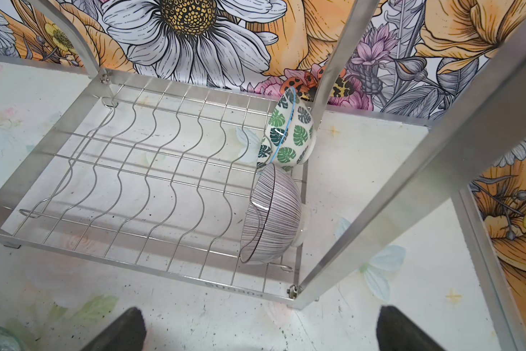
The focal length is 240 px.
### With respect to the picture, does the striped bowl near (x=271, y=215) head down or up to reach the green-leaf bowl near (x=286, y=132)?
up

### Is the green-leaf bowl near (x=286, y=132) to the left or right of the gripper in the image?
right

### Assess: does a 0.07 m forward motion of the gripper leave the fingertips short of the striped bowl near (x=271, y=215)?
yes

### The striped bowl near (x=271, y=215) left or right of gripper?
right

